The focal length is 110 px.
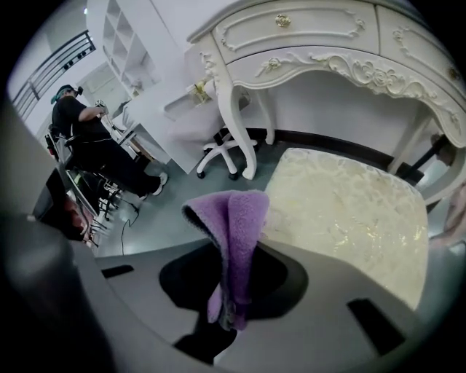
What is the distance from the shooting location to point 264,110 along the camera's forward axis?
24.17 inches

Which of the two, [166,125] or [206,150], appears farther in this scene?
[206,150]

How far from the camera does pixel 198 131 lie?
0.458 metres

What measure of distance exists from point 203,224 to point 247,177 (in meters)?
0.642

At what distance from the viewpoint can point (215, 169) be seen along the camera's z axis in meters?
0.896

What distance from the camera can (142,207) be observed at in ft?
3.380

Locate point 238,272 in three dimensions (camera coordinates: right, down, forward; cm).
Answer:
(0.1, 7.9, 8.0)

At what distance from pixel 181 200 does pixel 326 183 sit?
946 millimetres

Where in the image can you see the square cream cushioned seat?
[350, 211]

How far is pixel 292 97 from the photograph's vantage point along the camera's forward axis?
0.520 meters

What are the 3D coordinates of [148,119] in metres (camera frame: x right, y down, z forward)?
(-0.607, -0.440, 0.571)

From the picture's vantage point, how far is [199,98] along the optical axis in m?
0.630

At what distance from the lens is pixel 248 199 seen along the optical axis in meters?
0.077

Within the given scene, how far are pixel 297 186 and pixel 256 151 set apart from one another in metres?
0.768

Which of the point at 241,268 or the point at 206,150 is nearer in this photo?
the point at 241,268

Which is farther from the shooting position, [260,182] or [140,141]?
[140,141]

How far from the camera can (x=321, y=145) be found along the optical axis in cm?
64.5

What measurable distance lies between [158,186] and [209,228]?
122.1 centimetres

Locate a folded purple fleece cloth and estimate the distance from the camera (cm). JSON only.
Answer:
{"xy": [236, 233], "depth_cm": 7.4}
